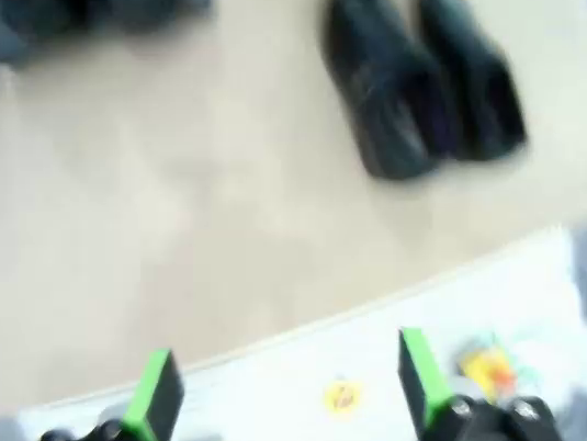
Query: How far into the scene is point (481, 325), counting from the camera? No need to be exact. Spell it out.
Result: sixty-five centimetres
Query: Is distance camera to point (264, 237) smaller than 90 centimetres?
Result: yes
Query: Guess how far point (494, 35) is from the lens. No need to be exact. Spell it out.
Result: forty-six centimetres
